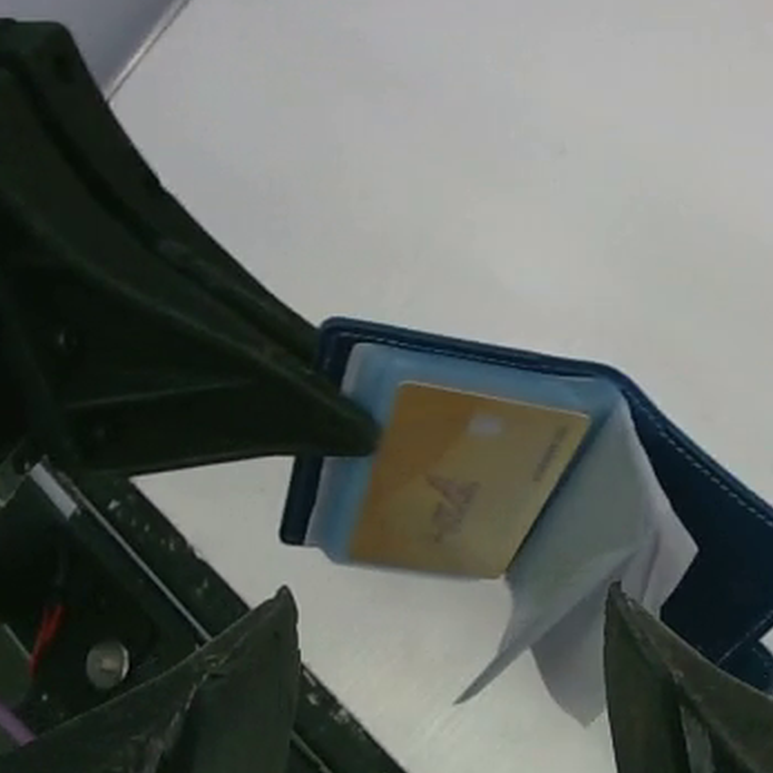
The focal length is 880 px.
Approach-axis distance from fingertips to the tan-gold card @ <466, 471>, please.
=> 8.9 centimeters.
